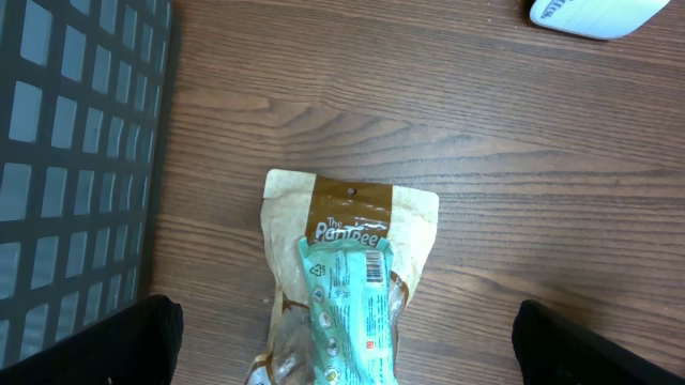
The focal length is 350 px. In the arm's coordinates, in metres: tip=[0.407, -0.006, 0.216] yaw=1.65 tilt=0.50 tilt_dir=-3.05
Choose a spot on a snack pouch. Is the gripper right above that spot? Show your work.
Snack pouch: pixel (348, 283)
Going straight down, the gripper lands at: (343, 245)
Gap right in the image ≈ 0.004 m
Gap up in the image ≈ -0.028 m
Image right, in the arm's axes = (cos(yaw), sin(yaw)) = (cos(1.65), sin(1.65)) = (-0.079, 0.997)
Image up, in the arm's axes = (-sin(yaw), cos(yaw)) = (-0.997, -0.079)
Move = gap right × image right + gap up × image up = 0.004 × (-0.079, 0.997) + (-0.028) × (-0.997, -0.079) = (0.028, 0.006) m
Target = tip + move = (0.407, -0.006) + (0.028, 0.006) = (0.435, 0.000) m
Distance to move = √(0.028² + 0.006²) = 0.029 m
Lined up (within 0.02 m)? 0.029 ≥ 0.02, so no
